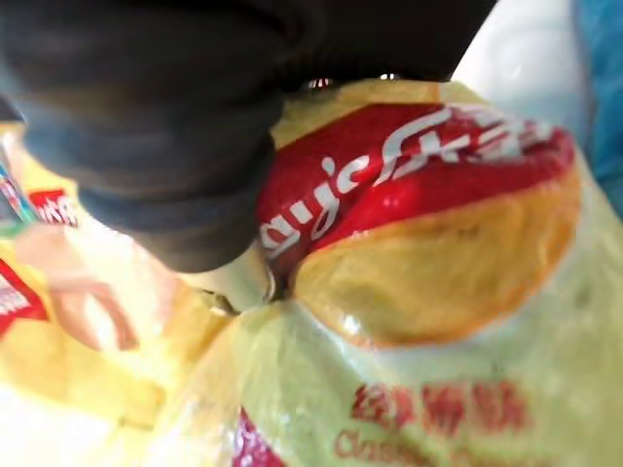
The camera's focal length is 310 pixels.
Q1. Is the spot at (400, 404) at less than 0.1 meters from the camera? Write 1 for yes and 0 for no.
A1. 1

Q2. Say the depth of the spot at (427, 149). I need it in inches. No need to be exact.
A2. 4 inches

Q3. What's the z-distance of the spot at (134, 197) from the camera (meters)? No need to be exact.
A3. 0.07 meters

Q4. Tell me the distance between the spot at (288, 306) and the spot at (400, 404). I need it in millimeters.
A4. 39 millimeters

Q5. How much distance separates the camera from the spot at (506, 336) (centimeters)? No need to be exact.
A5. 8 centimeters

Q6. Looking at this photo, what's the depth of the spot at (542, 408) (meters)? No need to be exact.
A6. 0.07 meters

